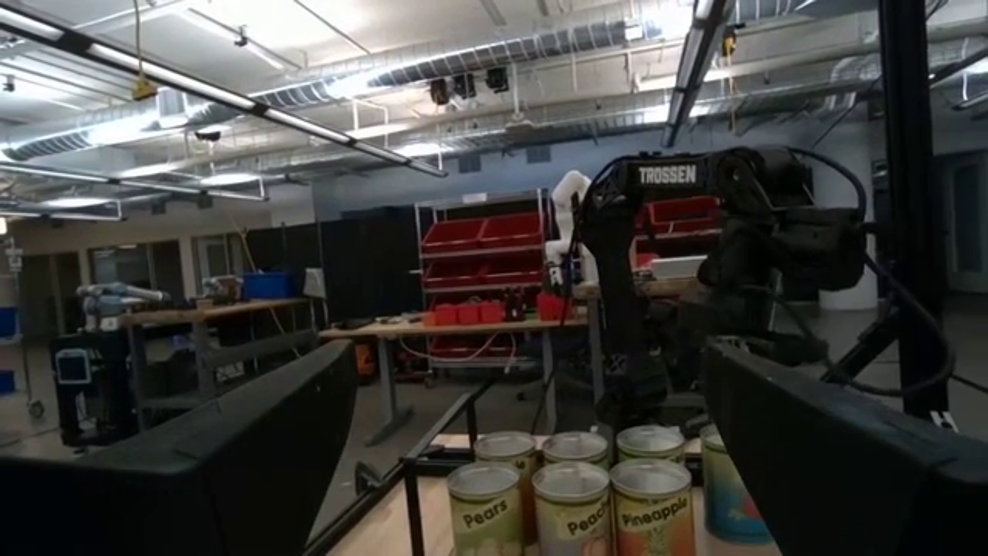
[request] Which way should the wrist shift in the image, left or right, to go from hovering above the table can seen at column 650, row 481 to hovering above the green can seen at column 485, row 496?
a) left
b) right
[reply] a
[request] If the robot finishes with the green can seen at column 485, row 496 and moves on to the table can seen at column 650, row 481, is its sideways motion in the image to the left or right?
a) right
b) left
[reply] a
